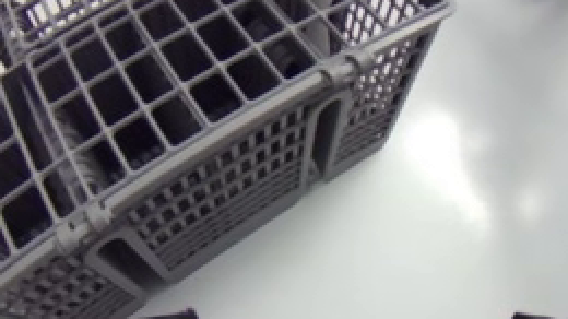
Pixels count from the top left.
the surface at x=486, y=42 z distance from camera (cm)	33
the surface at x=376, y=263 depth value (cm)	26
the surface at x=440, y=221 depth estimate (cm)	27
camera range to the surface at x=291, y=298 (cm)	25
measured distance the surface at x=486, y=42 to the surface at x=320, y=232 (cm)	19
the surface at x=320, y=232 z distance from camera (cm)	27
depth at the surface at x=551, y=315 (cm)	24
